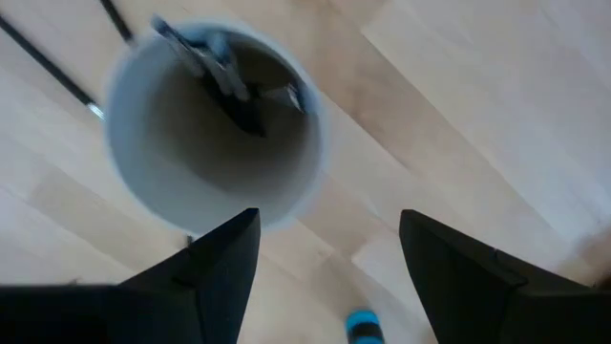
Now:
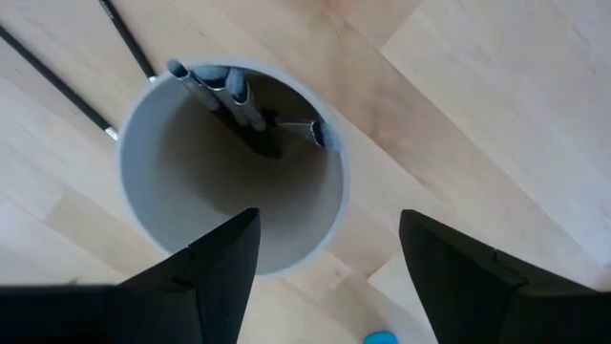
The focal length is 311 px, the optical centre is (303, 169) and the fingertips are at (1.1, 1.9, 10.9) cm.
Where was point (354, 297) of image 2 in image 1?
[336, 276]
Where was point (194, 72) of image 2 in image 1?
[177, 31]
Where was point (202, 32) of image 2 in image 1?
[185, 8]
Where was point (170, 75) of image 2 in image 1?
[154, 33]
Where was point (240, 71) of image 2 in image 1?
[223, 34]
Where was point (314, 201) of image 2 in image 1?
[293, 176]
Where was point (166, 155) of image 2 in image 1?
[154, 125]
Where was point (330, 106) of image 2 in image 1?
[314, 86]
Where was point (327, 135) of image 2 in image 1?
[308, 98]
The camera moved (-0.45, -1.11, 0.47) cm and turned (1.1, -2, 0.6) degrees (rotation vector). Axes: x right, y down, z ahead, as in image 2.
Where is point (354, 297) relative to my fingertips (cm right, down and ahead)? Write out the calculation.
Match in image 1: (336, 276)
Lens distortion: small
Without the rotation = (336, 276) rotated by (-1.1, 2, -0.6) degrees = (348, 283)
Shift in y = 283 - 297 = -14 px
Pixels from centre = 283 - 169 = 114 px
Depth = (focal length * move down - pixels from centre * move ahead) / shift = (311 * (-1.11) - 114 * 0.47) / (-14) = (-345.21 - 53.58) / (-14) = -398.79 / (-14) = 28.5 cm
Right of the camera = (x - centre x) * depth / focal length = (354 - 303) * 28.5 / 311 = 4.7 cm
Down from the camera = (y - centre y) * depth / focal length = (297 - 169) * 28.5 / 311 = 11.7 cm
Offset = (right, down, depth) - fingertips = (4.7, 11.7, 28.5) - (1.1, 1.9, 10.9) = (3.6, 9.8, 17.6) cm
Between the fingers? no
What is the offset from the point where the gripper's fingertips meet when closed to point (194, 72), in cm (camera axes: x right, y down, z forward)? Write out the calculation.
Match in image 1: (177, 31)
Lens distortion: small
Without the rotation = (177, 31) rotated by (-1.1, 2, -0.6) degrees = (189, 41)
Shift in y = 41 - 72 = -31 px
Pixels from centre = 41 - 169 = -128 px
Depth = (focal length * move down - pixels from centre * move ahead) / shift = (311 * (-1.11) - (-128) * 0.47) / (-31) = (-345.21 - (-60.16)) / (-31) = -285.05 / (-31) = 9.2 cm
Right of the camera = (x - centre x) * depth / focal length = (194 - 303) * 9.2 / 311 = -3.2 cm
Down from the camera = (y - centre y) * depth / focal length = (72 - 169) * 9.2 / 311 = -2.9 cm
Offset = (right, down, depth) - fingertips = (-3.2, -2.9, 9.2) - (1.1, 1.9, 10.9) = (-4.3, -4.8, -1.7) cm
Between the fingers? no
